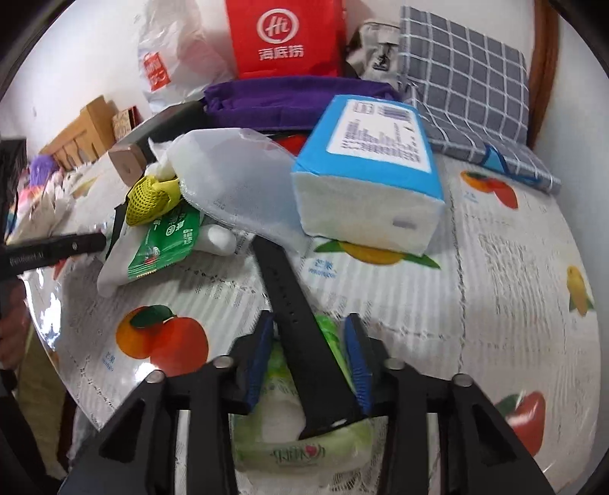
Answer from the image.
Q: Between the point at 227,431 and the point at 328,338, which is nearer the lens?
A: The point at 227,431
Q: Find the depth of the point at 405,304. I need it in m.
A: About 0.133 meters
Q: Between the point at 371,157 and the point at 404,378, what's closest to the camera?
A: The point at 404,378
